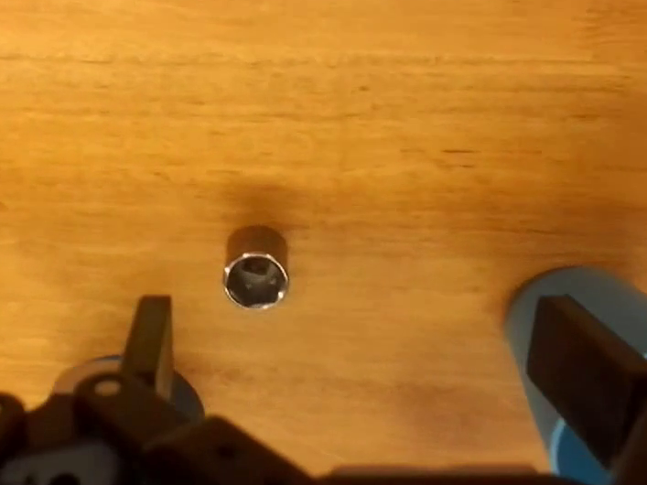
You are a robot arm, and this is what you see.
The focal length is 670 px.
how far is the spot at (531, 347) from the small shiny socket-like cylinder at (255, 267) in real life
My estimate is 12.6 centimetres.

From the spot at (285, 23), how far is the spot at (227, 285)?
10.5 centimetres or so.

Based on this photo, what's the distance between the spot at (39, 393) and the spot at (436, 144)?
22.5 centimetres

